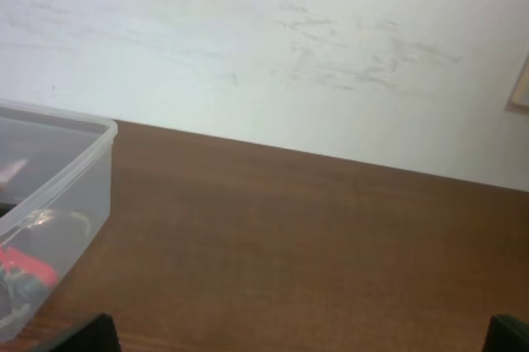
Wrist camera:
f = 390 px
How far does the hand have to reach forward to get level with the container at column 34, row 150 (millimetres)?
Roughly 272 mm ahead of the tips.
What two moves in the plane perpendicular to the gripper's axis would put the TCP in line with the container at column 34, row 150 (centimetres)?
You'd move 25 cm left and 5 cm down.
